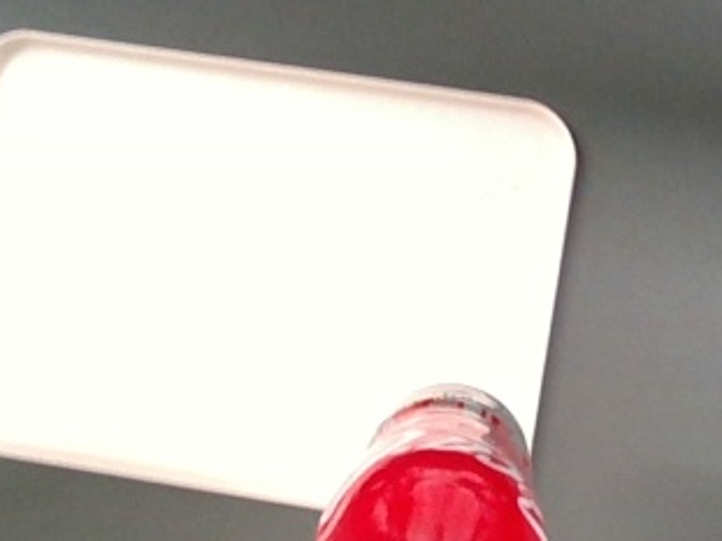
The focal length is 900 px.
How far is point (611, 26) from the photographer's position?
0.54 metres

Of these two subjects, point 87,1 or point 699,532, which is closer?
point 699,532

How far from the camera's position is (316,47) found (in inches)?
22.41

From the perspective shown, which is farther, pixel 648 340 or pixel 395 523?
pixel 648 340

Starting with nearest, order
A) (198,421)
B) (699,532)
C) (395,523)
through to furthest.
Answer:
(395,523)
(699,532)
(198,421)

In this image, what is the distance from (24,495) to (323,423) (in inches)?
7.97

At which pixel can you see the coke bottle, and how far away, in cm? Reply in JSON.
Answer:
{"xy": [432, 530], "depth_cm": 15.8}

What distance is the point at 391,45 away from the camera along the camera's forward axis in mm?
562

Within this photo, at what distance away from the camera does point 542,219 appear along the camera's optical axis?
0.55m

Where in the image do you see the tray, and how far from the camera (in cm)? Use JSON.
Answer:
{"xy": [242, 296], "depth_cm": 57.4}

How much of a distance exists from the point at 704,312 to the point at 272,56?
31.0 cm

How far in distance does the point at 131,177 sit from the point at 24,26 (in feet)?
0.38

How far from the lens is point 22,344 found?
59.5cm

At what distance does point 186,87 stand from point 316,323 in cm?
16.7

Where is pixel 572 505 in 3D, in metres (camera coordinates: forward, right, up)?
(0.542, 0.133, -0.147)

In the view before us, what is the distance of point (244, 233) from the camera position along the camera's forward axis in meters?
0.57

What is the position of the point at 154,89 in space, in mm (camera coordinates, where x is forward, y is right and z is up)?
(583, -126, 111)

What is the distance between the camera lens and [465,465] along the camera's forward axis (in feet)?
0.58

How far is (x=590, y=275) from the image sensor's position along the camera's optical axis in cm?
54.3
